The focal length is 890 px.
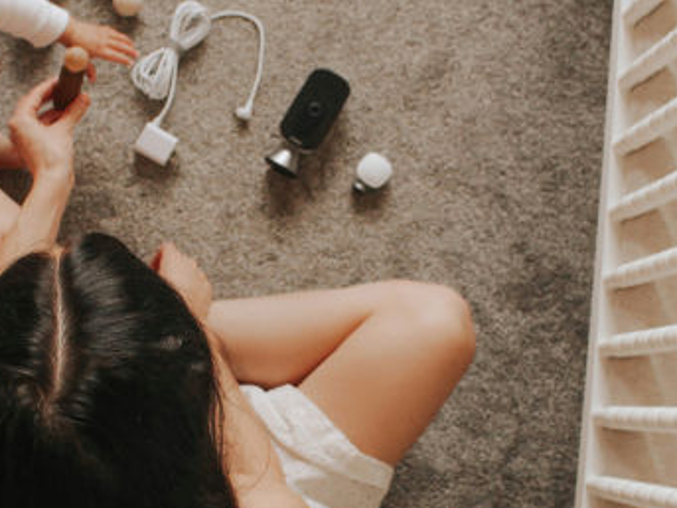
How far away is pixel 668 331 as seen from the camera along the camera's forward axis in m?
0.88

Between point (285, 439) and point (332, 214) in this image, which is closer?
point (285, 439)

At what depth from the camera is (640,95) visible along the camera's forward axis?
3.66 feet

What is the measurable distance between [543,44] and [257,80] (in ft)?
1.35

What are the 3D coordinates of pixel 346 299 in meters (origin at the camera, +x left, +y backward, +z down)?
(-0.01, -1.06, 0.05)

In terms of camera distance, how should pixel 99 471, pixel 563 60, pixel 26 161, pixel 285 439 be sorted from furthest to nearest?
pixel 563 60, pixel 26 161, pixel 285 439, pixel 99 471

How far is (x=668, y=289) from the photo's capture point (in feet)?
3.41

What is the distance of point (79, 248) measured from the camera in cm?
69

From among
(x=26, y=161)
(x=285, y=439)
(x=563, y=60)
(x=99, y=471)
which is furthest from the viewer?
(x=563, y=60)

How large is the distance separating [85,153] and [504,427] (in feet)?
2.24

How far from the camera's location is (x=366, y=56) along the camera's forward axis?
128cm

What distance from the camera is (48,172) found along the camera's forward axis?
1073mm

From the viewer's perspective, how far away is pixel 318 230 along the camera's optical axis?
1237 millimetres

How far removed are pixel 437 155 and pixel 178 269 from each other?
425 millimetres

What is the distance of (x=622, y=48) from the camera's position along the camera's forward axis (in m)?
1.13

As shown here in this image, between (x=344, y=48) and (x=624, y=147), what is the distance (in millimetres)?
419

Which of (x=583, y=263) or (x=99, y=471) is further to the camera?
(x=583, y=263)

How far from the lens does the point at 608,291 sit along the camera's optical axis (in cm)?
105

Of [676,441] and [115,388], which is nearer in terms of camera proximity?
[115,388]

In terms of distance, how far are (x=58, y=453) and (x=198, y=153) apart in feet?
2.36

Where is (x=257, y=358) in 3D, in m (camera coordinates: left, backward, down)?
(0.10, -1.04, 0.12)

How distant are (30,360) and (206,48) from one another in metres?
0.76

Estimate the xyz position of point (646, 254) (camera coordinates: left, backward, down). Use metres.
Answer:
(-0.35, -1.06, 0.00)
